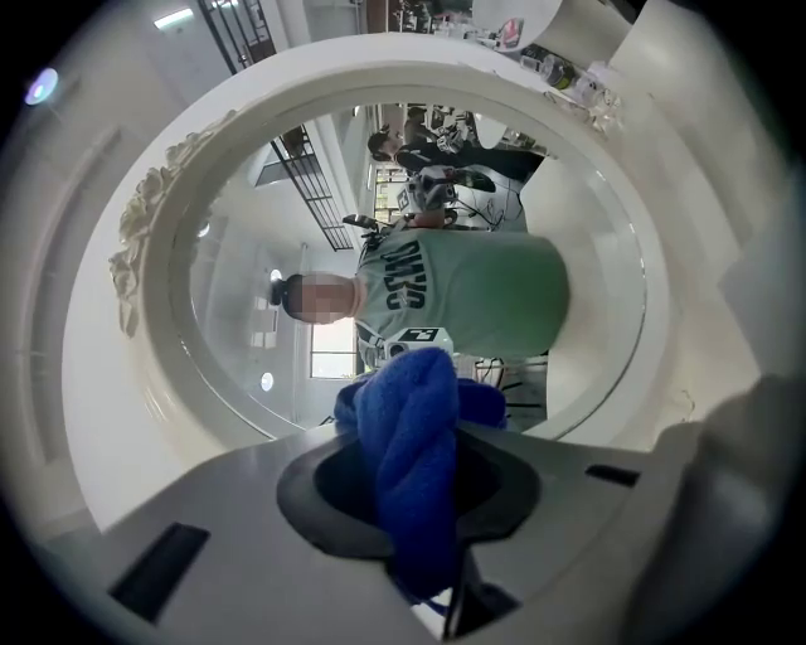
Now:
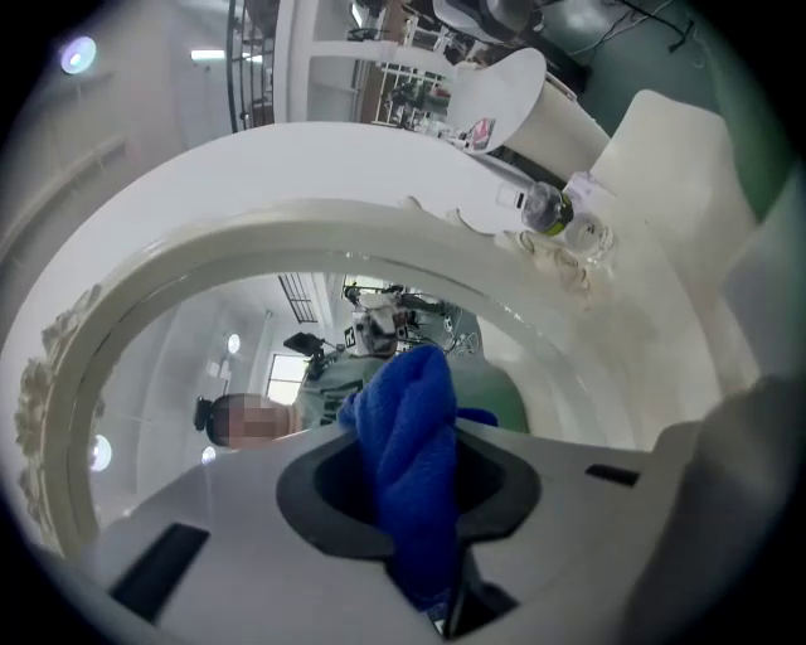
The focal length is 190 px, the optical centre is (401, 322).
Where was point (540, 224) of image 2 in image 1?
[552, 80]
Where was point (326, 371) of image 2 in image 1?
[383, 242]
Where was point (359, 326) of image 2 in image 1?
[411, 187]
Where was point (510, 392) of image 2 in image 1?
[550, 253]
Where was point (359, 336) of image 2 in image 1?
[412, 197]
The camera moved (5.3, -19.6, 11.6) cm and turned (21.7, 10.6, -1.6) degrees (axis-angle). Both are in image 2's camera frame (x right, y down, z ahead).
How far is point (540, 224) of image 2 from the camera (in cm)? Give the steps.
Same point in image 1: (552, 80)
Lens distortion: too large to triangulate
Depth ≈ 18.7 cm
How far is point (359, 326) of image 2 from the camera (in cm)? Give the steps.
Same point in image 1: (411, 187)
Lens distortion: too large to triangulate
Depth ≈ 49.1 cm
